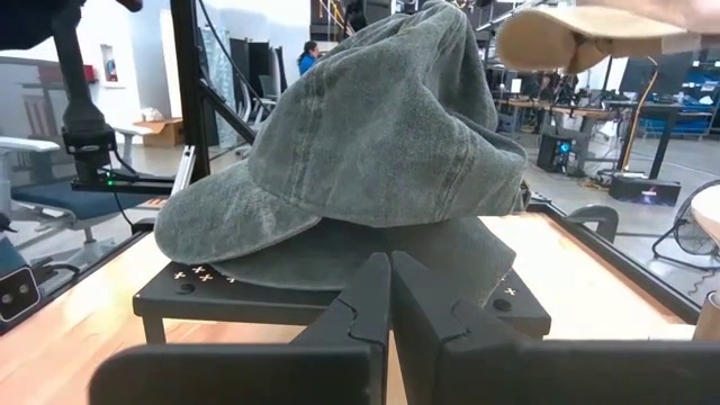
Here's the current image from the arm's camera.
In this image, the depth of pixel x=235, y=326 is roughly 37.6 centimetres.
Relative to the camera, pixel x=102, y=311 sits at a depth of 39.3 centimetres.
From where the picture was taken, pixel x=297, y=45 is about 512.3 centimetres away.
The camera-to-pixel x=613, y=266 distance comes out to 53.7 centimetres.
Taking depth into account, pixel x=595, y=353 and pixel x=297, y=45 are 563.6 centimetres apart.
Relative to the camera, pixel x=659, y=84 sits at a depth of 376.1 centimetres.
